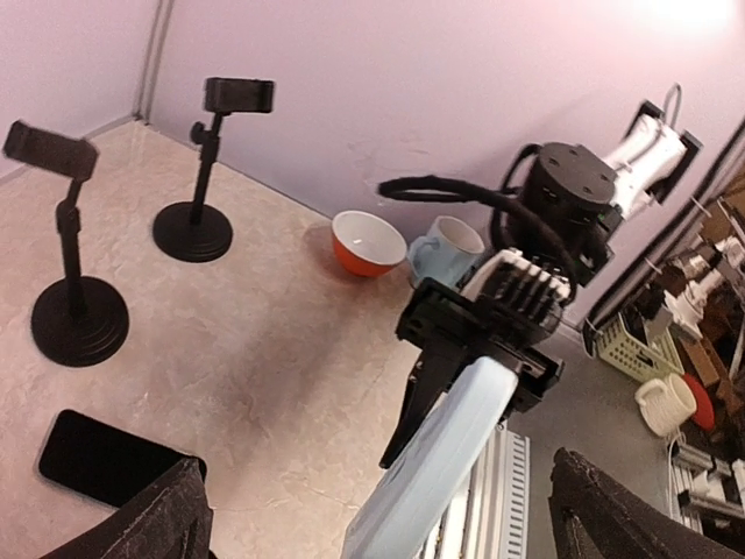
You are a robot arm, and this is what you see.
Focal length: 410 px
How far is the phone at column 105, row 462 from where the picture was taken? In centimeters, please. That's 27.3 cm.
Would the gripper have to move left or right to meet the phone at column 105, row 462? Confirmed: left.
Tool frame: the phone at column 105, row 462's up/down offset from the tool axis? In centimeters, please. Estimate: 17.2 cm down.
